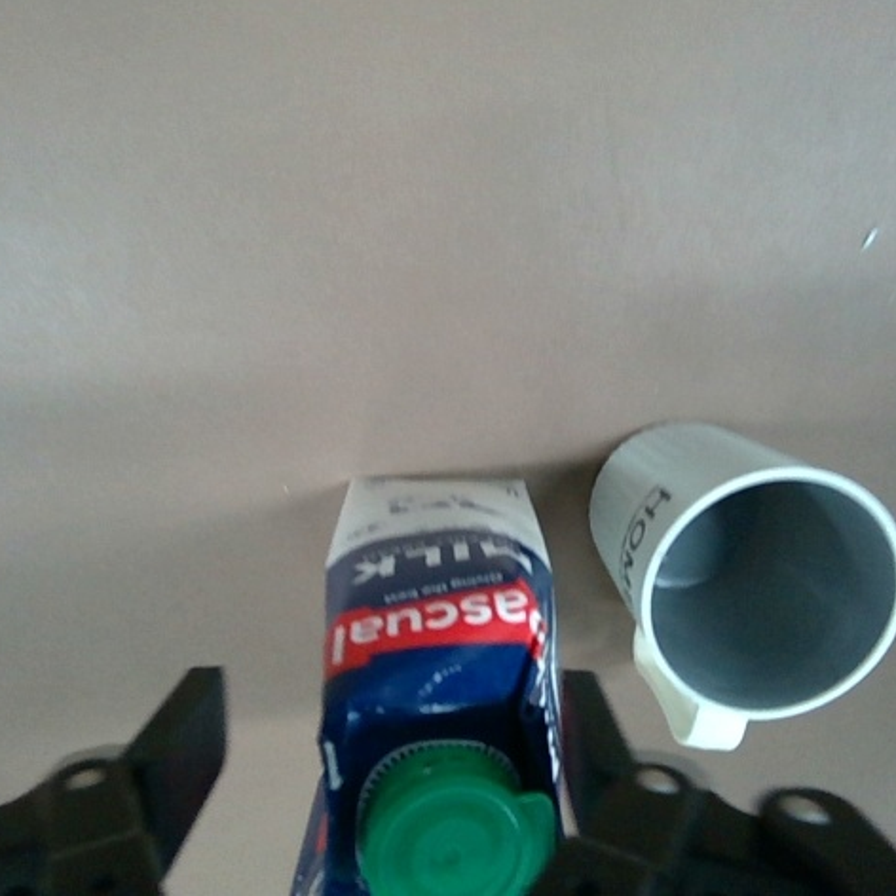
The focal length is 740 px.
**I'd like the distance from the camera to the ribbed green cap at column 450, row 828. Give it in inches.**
about 4.9 inches

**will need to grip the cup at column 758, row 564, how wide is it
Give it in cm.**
about 7.8 centimeters

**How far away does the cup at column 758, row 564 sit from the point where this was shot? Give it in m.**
about 0.301 meters

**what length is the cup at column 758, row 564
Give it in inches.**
about 4.3 inches

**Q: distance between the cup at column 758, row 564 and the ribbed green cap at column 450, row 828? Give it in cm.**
about 22.1 centimeters

